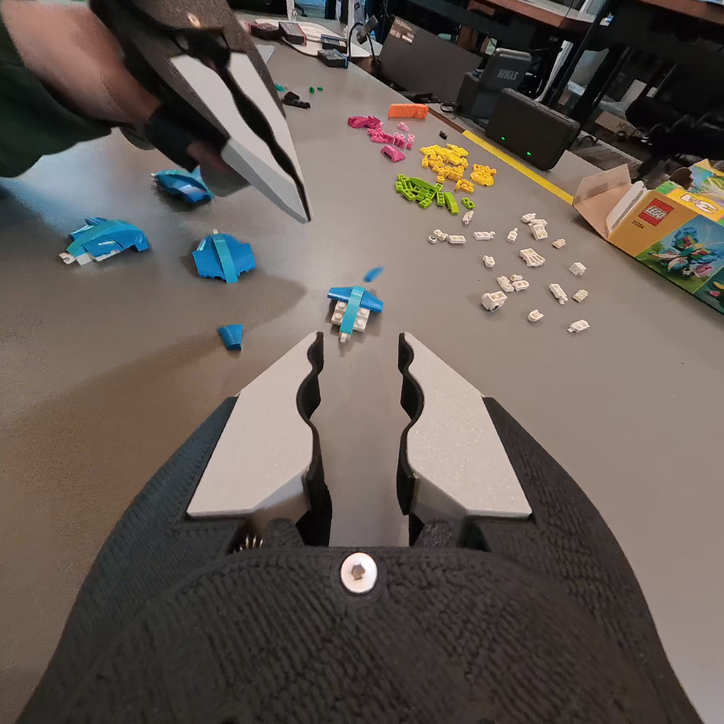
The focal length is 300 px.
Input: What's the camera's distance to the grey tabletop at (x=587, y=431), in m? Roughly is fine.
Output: 0.20 m
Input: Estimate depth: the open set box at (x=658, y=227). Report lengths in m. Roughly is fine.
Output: 0.32 m
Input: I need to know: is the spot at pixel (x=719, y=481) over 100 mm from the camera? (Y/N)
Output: Y
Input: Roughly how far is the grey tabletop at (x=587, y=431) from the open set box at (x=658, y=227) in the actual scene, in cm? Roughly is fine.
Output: 27 cm
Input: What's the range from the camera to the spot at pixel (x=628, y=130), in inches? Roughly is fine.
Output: 104 in
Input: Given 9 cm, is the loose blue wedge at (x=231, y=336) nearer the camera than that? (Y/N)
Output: N
